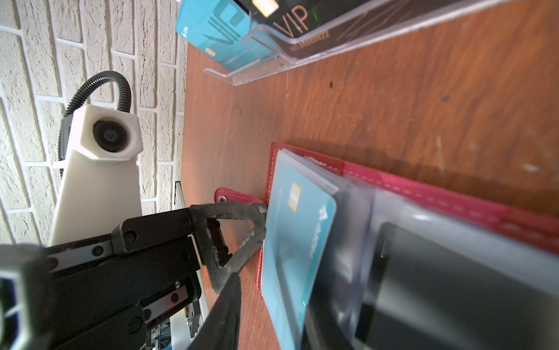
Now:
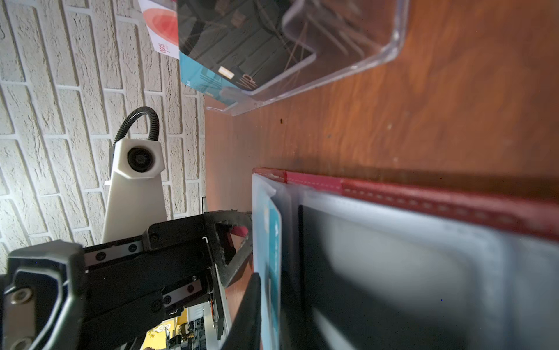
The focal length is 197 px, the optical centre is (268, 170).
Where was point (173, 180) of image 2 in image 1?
[142, 160]
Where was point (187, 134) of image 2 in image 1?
[163, 109]
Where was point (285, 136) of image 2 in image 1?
[337, 105]
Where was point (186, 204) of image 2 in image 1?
[157, 188]
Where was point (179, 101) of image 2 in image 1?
[154, 69]
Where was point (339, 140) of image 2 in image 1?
[470, 103]
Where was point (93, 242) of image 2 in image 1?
[35, 228]
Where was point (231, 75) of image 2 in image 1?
[273, 8]
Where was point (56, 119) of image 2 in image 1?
out of view
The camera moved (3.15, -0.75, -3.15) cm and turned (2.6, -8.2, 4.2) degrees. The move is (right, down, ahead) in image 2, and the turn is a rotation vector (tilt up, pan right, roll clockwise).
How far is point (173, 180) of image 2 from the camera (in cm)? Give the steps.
In image 1: (142, 160)
Lens distortion: small
With the camera's turn undone = (142, 160) rotated by (-2.6, 8.2, -4.2) degrees = (179, 177)
Disparity in x = 179 − 173 = 6 px, too small to triangulate
Depth by eye ≈ 65.1 cm
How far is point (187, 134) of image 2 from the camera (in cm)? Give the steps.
In image 1: (163, 109)
Lens distortion: small
With the camera's turn undone = (163, 109) rotated by (-2.6, 8.2, -4.2) degrees = (194, 128)
Disparity in x = 194 − 187 = 7 px, too small to triangulate
Depth by eye ≈ 62.4 cm
